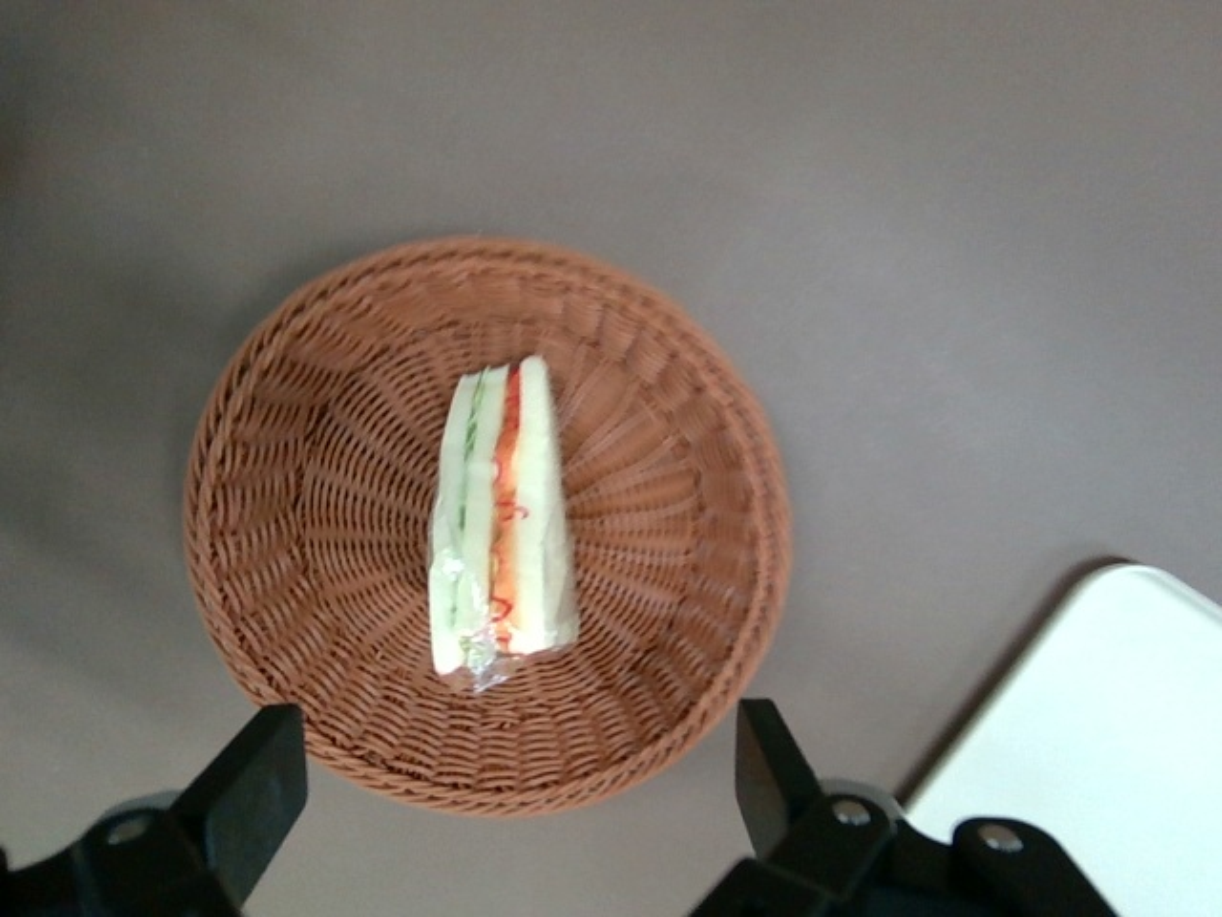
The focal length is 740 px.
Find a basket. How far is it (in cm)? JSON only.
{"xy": [736, 516], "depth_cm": 37.1}
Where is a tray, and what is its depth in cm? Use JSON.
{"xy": [1125, 765], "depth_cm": 44.1}
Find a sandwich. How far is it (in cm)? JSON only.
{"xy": [501, 526], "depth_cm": 32.3}
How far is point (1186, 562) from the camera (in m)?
0.417
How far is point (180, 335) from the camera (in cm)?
38.9
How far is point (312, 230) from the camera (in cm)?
37.9
